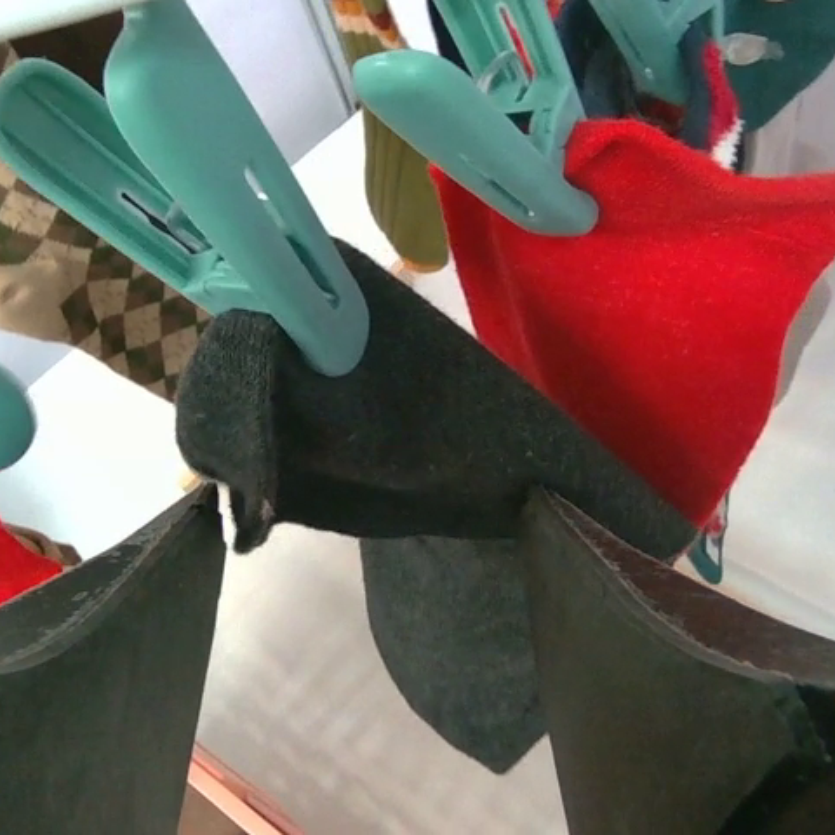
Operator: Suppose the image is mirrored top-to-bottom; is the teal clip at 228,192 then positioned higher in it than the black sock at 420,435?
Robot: no
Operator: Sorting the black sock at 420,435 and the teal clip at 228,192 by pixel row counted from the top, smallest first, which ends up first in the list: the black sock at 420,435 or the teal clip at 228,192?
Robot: the teal clip
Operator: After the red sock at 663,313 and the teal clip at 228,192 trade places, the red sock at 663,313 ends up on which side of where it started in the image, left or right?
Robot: left
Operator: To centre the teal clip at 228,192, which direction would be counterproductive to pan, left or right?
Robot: right
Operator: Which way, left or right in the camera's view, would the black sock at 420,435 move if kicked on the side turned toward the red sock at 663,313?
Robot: left
